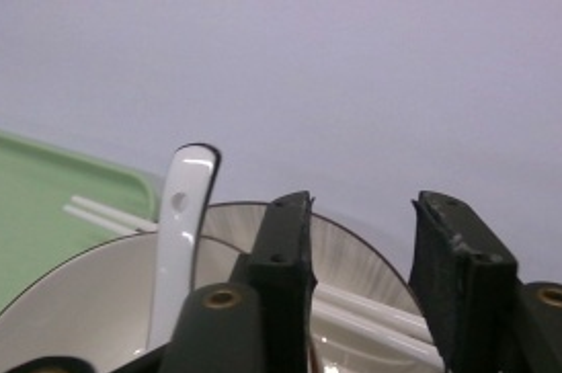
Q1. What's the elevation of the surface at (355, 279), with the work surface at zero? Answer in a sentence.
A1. Its height is 1.7 centimetres.

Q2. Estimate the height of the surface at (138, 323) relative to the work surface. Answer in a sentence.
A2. It's 4.9 centimetres up.

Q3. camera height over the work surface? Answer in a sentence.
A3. The camera is at 18.8 centimetres.

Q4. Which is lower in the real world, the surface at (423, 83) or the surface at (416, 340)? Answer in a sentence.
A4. It's the surface at (423, 83).

